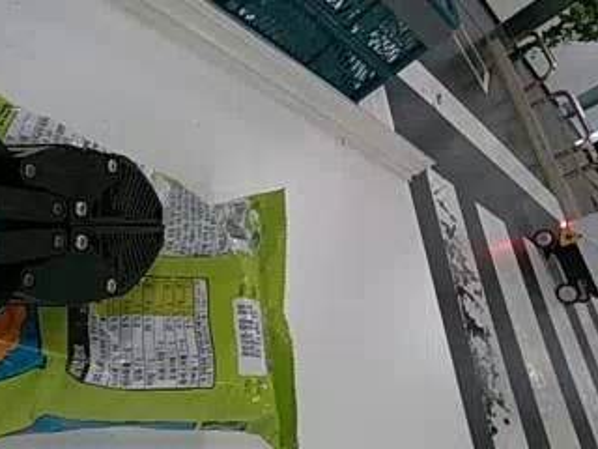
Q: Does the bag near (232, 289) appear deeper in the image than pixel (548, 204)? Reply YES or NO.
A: NO
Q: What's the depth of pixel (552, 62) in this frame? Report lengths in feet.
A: 24
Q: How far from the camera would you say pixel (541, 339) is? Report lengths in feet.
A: 10
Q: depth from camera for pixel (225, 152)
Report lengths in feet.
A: 1
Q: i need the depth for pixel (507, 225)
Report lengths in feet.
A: 12
